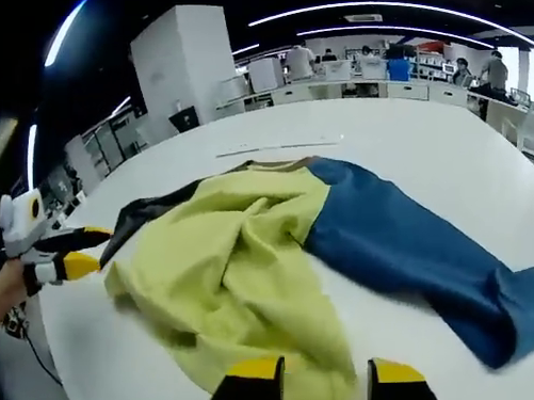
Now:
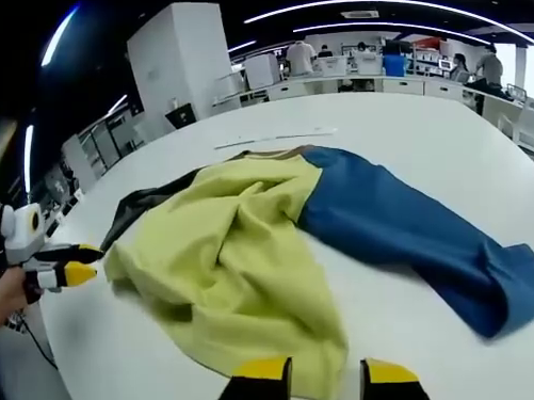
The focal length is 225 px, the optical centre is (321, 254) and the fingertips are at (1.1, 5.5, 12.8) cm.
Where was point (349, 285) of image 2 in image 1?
[357, 313]
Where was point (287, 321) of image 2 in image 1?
[294, 354]
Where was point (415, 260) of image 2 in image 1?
[425, 289]
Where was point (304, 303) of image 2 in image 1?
[311, 334]
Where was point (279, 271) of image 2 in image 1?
[286, 299]
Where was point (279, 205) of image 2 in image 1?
[285, 226]
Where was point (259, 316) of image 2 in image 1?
[265, 348]
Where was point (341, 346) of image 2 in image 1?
[349, 378]
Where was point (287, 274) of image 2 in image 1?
[294, 302]
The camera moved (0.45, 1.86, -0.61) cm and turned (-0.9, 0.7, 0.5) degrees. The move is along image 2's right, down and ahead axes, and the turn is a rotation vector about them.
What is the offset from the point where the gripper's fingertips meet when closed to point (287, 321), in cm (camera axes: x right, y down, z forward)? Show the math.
Same point in image 1: (294, 354)
Lens distortion: too large to triangulate
Depth ≈ 14.5 cm
Right of the camera ≈ -2.3 cm
Down from the camera ≈ 4.5 cm
From the fingertips = (right, down, depth) - fingertips = (-2.3, 4.5, 14.5) - (1.1, 5.5, 12.8) = (-3.4, -1.0, 1.7) cm
Between the fingers? no
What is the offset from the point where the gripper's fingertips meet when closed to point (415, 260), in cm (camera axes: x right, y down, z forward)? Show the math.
Same point in image 1: (425, 289)
Lens distortion: too large to triangulate
Depth ≈ 16.4 cm
Right of the camera ≈ 7.3 cm
Down from the camera ≈ 0.5 cm
From the fingertips = (right, down, depth) - fingertips = (7.3, 0.5, 16.4) - (1.1, 5.5, 12.8) = (6.2, -5.0, 3.6) cm
Between the fingers? no
